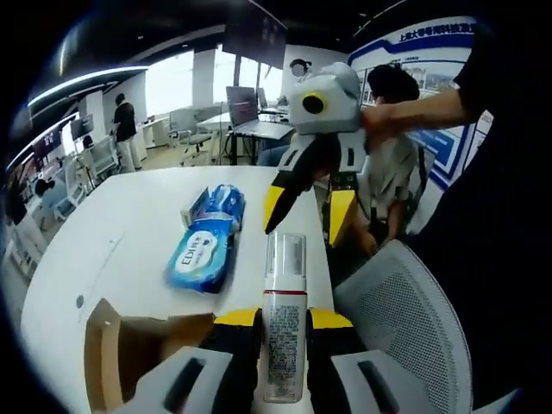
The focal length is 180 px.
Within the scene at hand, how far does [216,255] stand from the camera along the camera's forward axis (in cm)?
31.0

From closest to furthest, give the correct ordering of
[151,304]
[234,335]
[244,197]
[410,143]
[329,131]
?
[234,335], [329,131], [151,304], [244,197], [410,143]

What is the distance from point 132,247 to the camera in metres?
0.346

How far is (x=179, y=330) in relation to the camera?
0.189 metres

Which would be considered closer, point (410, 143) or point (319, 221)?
point (319, 221)

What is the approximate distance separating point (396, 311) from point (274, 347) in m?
0.222

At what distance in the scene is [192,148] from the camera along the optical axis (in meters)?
2.745

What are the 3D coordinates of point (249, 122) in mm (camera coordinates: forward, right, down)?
(898, -196, -574)

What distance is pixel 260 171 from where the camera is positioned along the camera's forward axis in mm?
678

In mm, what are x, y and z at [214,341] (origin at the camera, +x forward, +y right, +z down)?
(65, -32, 53)

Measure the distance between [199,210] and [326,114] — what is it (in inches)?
14.21

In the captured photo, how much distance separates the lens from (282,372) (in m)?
0.081

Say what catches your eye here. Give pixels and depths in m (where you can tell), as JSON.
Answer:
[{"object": "soft blue wipes pack", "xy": [203, 252], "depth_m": 0.311}, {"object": "grey mesh chair", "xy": [404, 319]}, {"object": "white bottle", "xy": [285, 336], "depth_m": 0.090}, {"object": "box", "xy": [128, 344]}]

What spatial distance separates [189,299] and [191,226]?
16.3 cm

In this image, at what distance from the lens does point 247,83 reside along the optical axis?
8.710 feet

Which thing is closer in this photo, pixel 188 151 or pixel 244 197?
pixel 244 197

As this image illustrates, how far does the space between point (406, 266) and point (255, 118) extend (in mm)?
1077

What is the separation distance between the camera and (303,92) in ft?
0.482
